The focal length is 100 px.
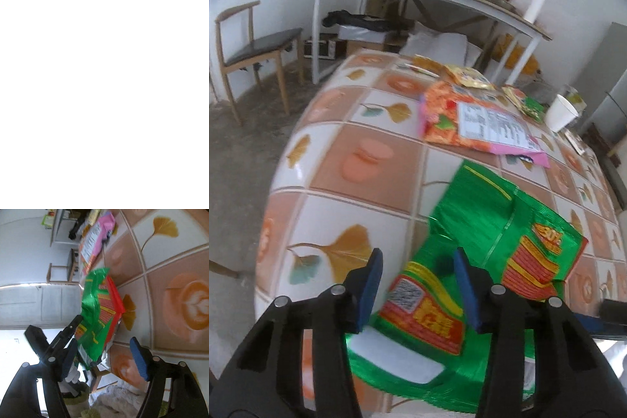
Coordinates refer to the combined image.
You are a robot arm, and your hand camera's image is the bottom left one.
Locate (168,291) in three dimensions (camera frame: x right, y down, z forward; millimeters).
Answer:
(66, -23, 85)

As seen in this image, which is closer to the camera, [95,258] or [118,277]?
[118,277]

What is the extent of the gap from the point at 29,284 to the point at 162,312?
6.710 feet

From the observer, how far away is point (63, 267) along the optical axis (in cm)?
135.9

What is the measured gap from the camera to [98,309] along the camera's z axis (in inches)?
7.48

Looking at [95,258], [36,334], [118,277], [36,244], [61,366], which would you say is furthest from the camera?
[36,244]

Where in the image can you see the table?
(184,257)

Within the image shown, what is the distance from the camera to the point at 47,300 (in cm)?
163.4

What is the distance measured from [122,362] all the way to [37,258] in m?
1.966

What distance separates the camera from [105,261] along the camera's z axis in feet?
0.652

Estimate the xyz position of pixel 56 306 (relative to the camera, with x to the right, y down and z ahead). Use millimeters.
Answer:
(-913, -126, 1712)

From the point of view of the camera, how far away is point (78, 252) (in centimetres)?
116.7

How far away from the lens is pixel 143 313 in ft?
0.381

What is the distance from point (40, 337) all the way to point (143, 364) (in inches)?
9.11

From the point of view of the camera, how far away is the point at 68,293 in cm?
184.3

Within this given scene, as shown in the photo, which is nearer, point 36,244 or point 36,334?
point 36,334

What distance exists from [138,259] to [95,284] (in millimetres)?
96

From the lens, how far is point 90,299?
213 mm
